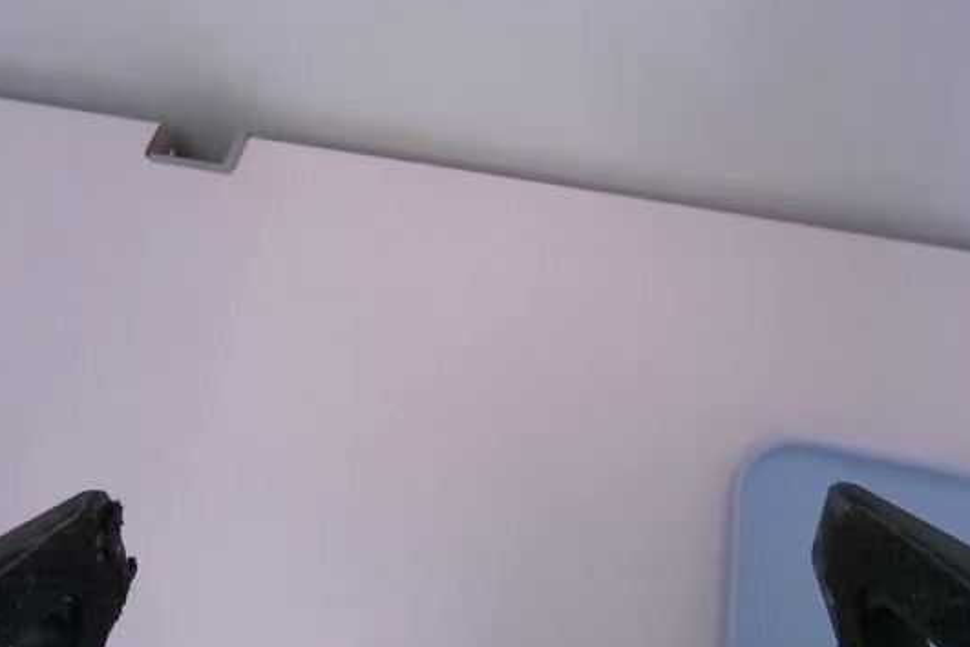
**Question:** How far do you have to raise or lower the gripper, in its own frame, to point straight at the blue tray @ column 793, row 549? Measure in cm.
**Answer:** 20.4 down

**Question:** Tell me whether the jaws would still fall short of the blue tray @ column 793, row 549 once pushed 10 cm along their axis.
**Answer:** yes

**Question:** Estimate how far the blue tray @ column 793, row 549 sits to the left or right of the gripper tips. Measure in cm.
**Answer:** 16.0 right

